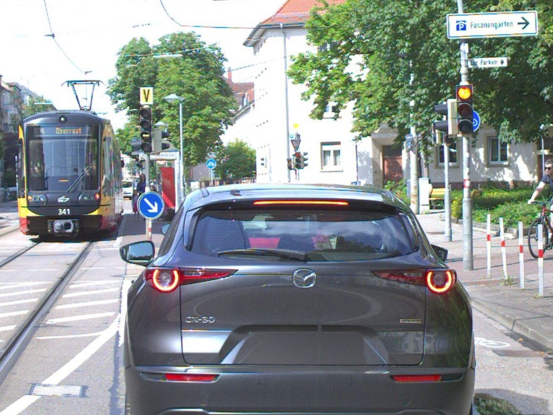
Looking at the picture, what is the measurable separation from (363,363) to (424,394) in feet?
1.11

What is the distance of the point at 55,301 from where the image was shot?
21.7 m

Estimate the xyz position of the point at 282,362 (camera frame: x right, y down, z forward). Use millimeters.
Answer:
(30, 746, 8239)

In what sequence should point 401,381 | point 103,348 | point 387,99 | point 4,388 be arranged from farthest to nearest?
point 387,99 > point 103,348 > point 4,388 > point 401,381

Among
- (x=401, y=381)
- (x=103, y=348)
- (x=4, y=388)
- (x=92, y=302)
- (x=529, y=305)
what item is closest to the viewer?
(x=401, y=381)

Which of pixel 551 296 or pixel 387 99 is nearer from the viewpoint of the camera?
pixel 551 296

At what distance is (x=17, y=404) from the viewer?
458 inches

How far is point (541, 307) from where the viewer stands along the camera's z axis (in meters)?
19.9

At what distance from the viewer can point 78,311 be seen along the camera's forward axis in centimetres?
1985

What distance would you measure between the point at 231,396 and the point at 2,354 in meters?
7.50

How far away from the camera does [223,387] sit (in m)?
8.11

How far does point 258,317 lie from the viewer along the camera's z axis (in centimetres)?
813

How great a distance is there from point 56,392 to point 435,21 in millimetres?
36987

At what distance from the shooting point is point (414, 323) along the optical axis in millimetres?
8250

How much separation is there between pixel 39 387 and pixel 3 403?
36.3 inches

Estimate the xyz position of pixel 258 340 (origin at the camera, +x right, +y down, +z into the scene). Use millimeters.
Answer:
(-86, 634, 8139)

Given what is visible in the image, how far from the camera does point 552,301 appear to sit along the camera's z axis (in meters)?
20.5

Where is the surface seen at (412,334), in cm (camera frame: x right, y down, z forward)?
(66, 61, 822)

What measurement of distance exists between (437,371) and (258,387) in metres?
0.86

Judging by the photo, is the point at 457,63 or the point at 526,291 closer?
the point at 526,291

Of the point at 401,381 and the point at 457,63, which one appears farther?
the point at 457,63

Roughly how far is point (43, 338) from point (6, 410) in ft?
17.3

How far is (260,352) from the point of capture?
7887mm
